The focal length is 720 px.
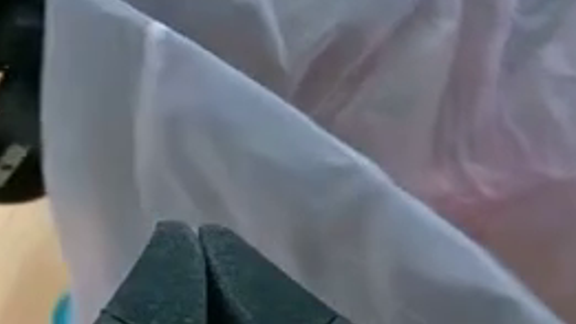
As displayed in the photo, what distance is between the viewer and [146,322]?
71 millimetres

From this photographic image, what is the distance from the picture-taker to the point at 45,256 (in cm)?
41.6

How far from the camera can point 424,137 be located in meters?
0.271

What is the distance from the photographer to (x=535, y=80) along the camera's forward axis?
262 mm

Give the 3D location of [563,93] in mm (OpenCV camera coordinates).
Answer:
(90, -23, 261)

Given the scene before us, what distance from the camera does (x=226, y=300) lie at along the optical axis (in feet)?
0.261

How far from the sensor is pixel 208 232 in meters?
0.102

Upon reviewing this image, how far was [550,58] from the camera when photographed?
25.9 cm

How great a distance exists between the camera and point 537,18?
0.838 ft

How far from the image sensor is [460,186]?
277 millimetres
